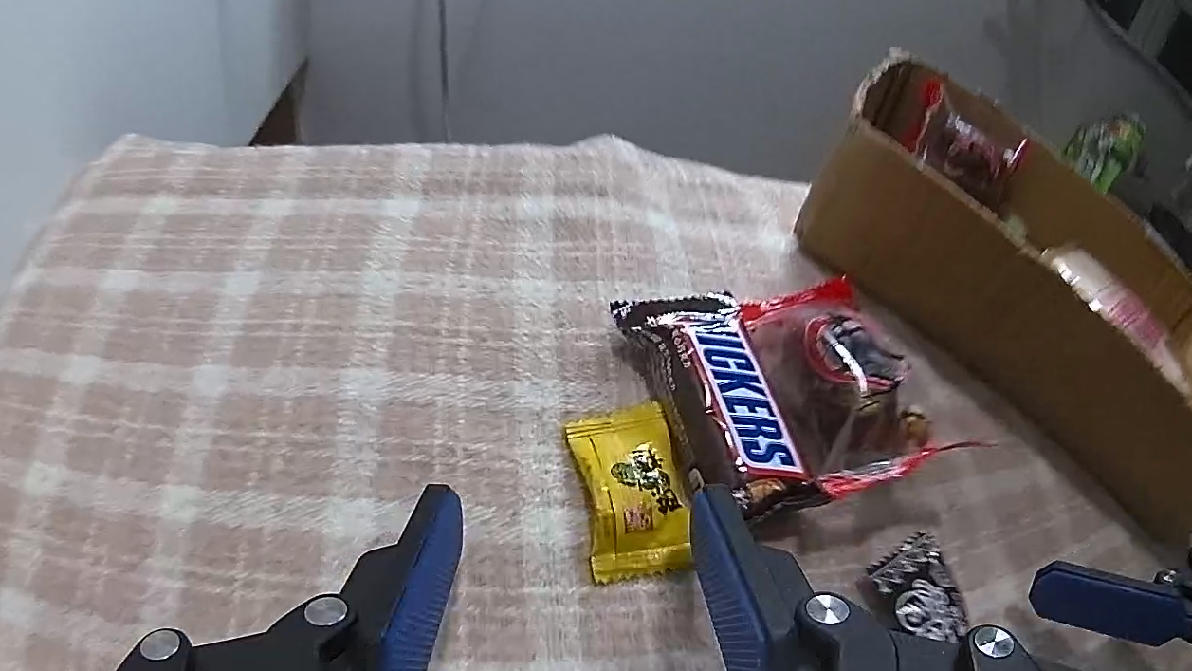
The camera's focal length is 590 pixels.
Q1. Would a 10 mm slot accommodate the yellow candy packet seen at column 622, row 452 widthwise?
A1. No.

